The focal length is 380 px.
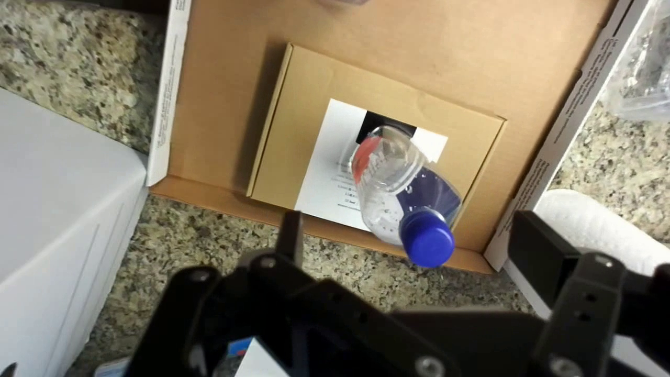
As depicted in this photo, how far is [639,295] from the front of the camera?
0.111 m

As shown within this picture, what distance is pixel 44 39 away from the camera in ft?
1.198

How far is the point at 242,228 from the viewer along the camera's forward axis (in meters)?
0.456

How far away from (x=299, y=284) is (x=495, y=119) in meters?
0.346

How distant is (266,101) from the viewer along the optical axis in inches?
15.57

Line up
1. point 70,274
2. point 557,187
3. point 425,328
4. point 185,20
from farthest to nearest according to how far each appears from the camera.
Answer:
point 557,187 → point 185,20 → point 70,274 → point 425,328

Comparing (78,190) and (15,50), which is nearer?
(78,190)

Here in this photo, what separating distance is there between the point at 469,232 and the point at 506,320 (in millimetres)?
392

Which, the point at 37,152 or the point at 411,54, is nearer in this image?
the point at 37,152

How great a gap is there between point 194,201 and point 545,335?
372 millimetres

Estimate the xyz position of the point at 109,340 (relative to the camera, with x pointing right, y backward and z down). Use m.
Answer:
(-0.305, -0.515, 0.203)

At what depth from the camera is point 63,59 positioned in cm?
37.3

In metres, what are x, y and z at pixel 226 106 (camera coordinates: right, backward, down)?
(-0.114, -0.395, -0.086)

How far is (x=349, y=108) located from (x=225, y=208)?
0.545 feet

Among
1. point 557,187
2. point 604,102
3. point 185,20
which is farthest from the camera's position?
point 557,187

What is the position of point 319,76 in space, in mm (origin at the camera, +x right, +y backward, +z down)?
(-17, -365, -107)

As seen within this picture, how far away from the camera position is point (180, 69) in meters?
0.374

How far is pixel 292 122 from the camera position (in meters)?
0.380

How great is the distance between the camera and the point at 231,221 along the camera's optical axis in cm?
45.2

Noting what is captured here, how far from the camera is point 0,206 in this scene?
255 millimetres

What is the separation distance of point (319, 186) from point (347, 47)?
0.143 m

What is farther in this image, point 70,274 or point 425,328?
point 70,274

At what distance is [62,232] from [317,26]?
0.899 ft
